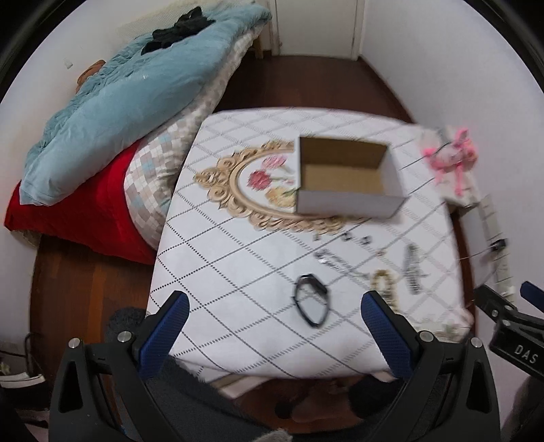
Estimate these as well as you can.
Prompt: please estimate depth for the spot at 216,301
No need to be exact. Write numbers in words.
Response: Thirty centimetres.

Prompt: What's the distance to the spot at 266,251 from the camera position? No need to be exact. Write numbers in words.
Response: Thirty-two centimetres.

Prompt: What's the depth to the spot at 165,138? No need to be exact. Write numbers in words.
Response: Forty-three centimetres.

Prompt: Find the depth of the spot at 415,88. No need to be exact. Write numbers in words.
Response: Eighty-five centimetres.

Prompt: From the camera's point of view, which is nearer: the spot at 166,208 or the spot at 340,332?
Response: The spot at 340,332.

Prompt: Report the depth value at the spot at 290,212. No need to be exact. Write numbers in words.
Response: Thirty-five centimetres.

